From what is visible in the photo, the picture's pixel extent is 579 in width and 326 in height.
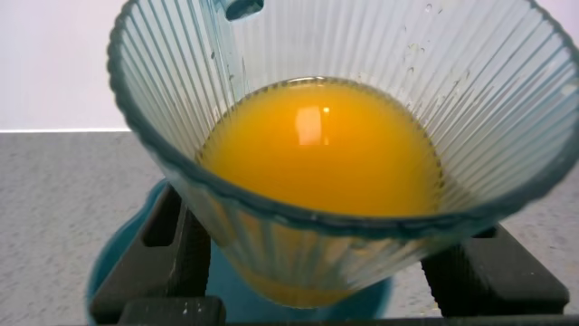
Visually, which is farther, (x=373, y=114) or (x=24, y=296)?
(x=24, y=296)

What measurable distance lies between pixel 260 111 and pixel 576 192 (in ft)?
1.332

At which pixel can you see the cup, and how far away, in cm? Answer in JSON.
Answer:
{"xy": [451, 82], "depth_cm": 10.1}

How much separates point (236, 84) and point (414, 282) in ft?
0.895

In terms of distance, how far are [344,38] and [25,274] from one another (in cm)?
42.5

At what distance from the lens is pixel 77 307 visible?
11.99 inches

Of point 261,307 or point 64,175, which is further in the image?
point 64,175

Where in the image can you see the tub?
(112, 266)

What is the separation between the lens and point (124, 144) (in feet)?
1.466

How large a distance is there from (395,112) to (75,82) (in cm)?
44.0

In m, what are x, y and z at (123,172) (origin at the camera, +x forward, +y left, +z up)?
(0.412, 0.227, -0.015)

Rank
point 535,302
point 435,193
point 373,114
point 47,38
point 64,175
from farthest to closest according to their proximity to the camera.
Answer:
point 64,175
point 47,38
point 373,114
point 435,193
point 535,302

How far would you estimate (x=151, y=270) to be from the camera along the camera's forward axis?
70mm

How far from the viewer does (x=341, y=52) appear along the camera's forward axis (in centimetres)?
12.5

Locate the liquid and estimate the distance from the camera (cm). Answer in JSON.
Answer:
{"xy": [321, 145], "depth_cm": 11.7}

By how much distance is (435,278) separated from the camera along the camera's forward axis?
8.8 centimetres

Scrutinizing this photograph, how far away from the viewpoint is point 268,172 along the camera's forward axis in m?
0.112

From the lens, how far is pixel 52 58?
368mm

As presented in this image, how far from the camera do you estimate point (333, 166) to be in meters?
0.113

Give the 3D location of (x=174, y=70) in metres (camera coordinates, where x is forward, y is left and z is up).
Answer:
(0.089, 0.034, 0.028)
